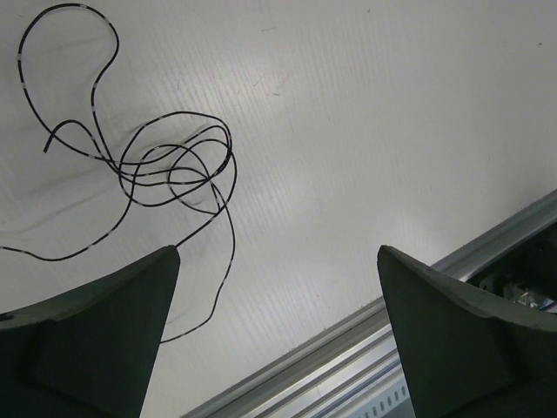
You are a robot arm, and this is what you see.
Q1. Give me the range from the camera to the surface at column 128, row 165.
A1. about 229 millimetres

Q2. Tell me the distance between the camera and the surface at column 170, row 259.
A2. about 141 millimetres

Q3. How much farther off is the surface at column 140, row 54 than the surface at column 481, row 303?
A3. about 131 millimetres

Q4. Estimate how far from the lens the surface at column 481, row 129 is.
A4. about 336 millimetres

